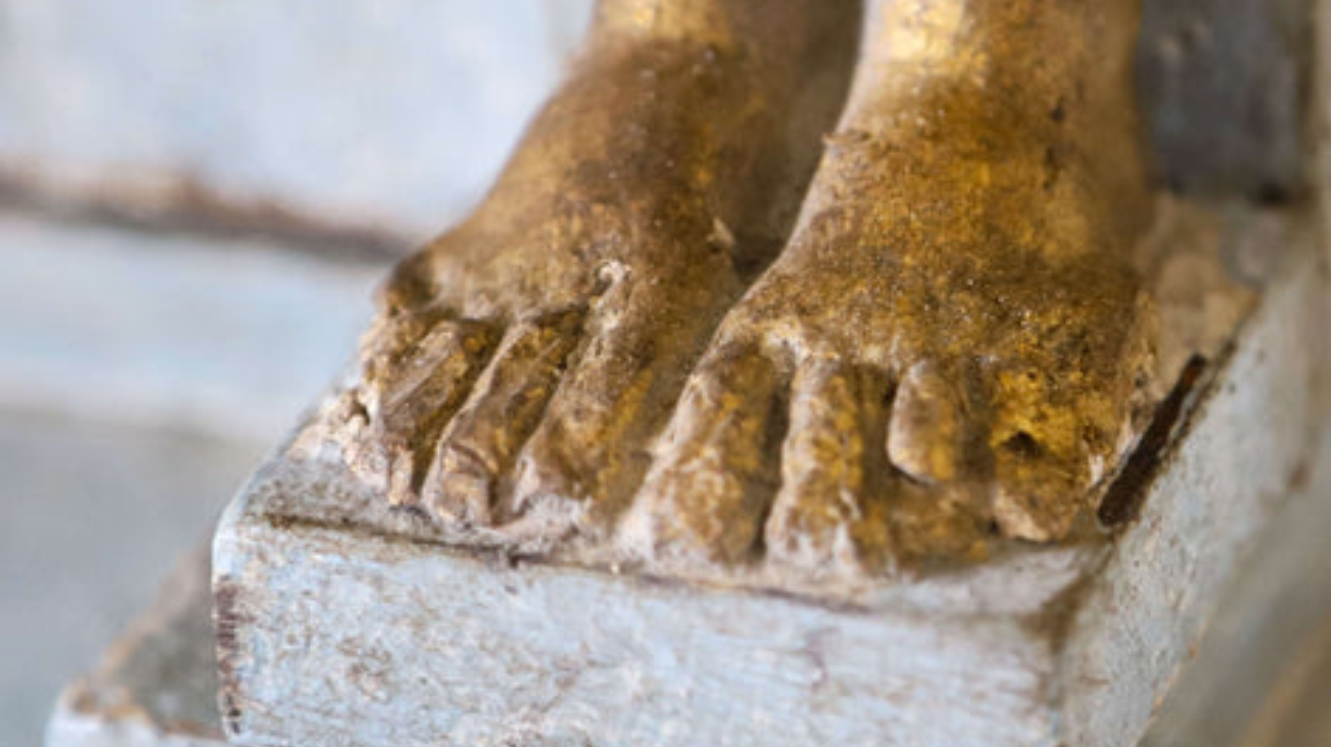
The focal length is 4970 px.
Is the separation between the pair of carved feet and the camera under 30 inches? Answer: Yes
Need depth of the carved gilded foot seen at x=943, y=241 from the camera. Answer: 13.3 inches
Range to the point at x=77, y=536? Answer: 16.5 inches
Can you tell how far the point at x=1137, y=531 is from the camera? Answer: 12.9 inches
